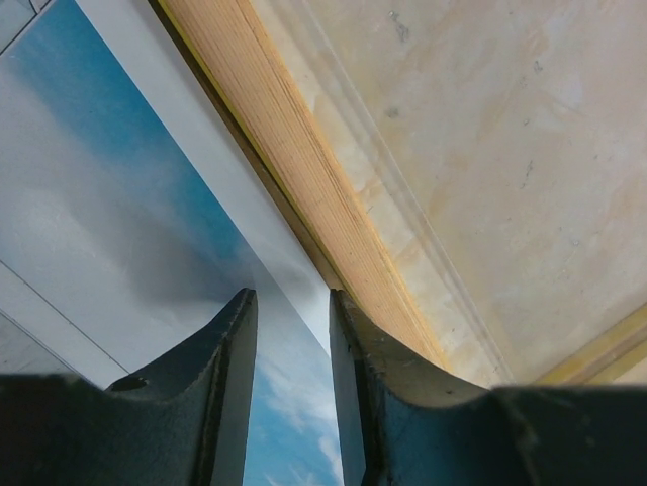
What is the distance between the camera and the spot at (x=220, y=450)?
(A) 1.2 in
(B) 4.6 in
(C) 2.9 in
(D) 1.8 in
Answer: (C) 2.9 in
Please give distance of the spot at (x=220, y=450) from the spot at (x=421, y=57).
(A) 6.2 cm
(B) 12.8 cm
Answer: (B) 12.8 cm
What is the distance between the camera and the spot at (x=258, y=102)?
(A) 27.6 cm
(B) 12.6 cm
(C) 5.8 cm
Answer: (B) 12.6 cm
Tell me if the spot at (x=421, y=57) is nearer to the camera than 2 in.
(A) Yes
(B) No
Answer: (B) No
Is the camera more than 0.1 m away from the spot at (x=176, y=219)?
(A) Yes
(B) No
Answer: (A) Yes
